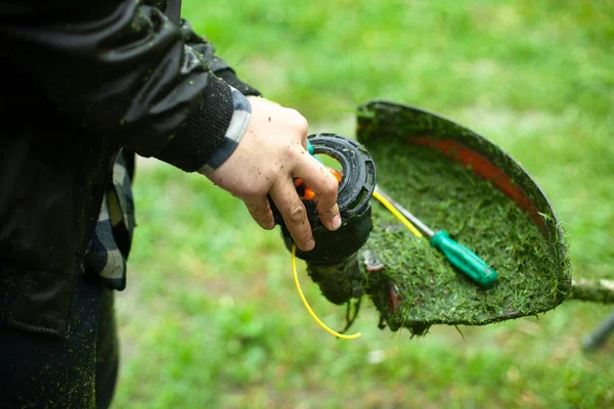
[INFO] measured depth of the screwdriver (centimetres): 98.0
[INFO] measured depth of the black plastic trimmer spool (centimetres): 86.1
[INFO] measured depth of the black cuff at <202, 129> (centimetres): 76.7
[INFO] measured depth of the spot at pixel <114, 36> (centimetres): 71.9
[INFO] measured depth of the spot at pixel <396, 309> (centimetres): 95.0
